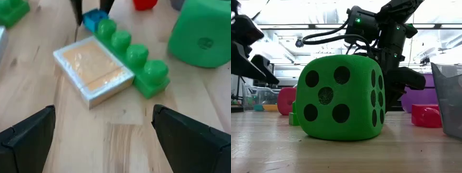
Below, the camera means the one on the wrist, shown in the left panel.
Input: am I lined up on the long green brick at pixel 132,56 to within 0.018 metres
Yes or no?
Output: No
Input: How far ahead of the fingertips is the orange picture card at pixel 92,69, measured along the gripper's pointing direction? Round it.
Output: About 10 centimetres, forward only.
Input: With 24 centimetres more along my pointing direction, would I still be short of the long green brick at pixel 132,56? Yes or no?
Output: No
